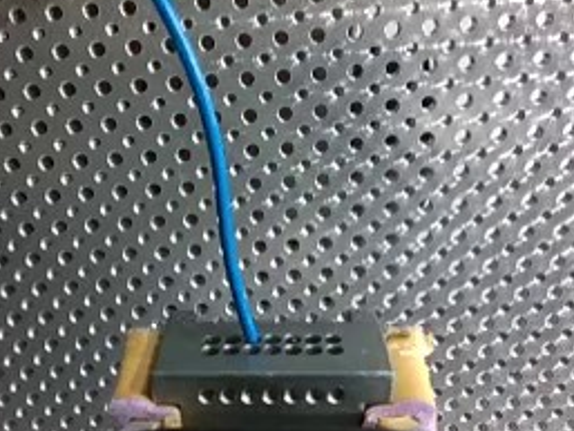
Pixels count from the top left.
I'm trying to figure out if the spot at (x=523, y=137) or the connector at (x=271, y=371) is closer to the camera. Which?
(A) the connector at (x=271, y=371)
(B) the spot at (x=523, y=137)

A

Work out how far the spot at (x=108, y=284) is from the camera's viewpoint.
(A) 25.9 inches
(B) 16.6 inches

B

Order the spot at (x=318, y=367) and the spot at (x=412, y=21) by distance to the camera: which is closest?
(A) the spot at (x=318, y=367)
(B) the spot at (x=412, y=21)

A

Q: distance between the spot at (x=523, y=137) and the connector at (x=271, y=371)?
(A) 7.9 inches
(B) 19.9 inches
(C) 12.5 inches
(D) 31.5 inches

C

What depth does the camera see the spot at (x=170, y=208) at?
(A) 73.3 inches
(B) 7.4 inches
(C) 15.9 inches
(D) 34.1 inches

C

Please tell me the depth of the spot at (x=266, y=284) as seen from the camera.
(A) 16.5 inches
(B) 7.7 inches

A

